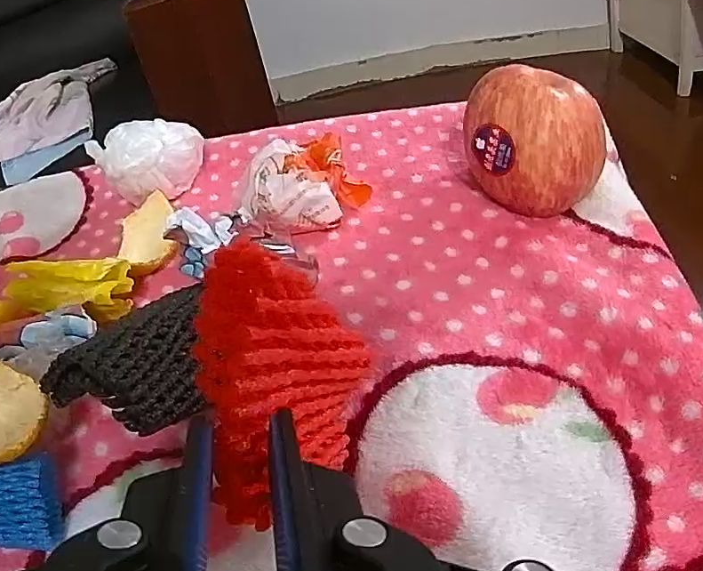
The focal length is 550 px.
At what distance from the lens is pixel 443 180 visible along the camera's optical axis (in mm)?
322

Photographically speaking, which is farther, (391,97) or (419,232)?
(391,97)

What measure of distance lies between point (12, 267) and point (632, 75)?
5.931 ft

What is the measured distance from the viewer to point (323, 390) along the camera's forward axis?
14.4cm

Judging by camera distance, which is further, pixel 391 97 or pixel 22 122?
pixel 391 97

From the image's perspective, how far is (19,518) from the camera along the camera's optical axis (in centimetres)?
16.8

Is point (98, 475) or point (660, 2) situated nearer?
point (98, 475)

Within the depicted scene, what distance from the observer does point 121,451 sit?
0.716 ft

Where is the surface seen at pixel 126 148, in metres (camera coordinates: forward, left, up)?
(0.316, 0.138, 0.088)

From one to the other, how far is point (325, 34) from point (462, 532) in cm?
156.6

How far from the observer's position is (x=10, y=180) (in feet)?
2.58

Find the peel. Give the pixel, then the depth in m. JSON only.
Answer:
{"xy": [1, 410], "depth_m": 0.190}

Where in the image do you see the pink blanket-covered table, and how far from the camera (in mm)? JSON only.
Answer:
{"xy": [503, 325], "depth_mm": 244}

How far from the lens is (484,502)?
0.605ft

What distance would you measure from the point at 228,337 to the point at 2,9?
1391 millimetres

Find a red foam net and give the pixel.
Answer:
(272, 361)

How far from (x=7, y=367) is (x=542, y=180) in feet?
0.89

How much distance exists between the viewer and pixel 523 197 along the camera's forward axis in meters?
0.28

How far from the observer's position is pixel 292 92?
1593 mm

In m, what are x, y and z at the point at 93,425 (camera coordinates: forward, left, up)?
(0.230, 0.119, -0.067)
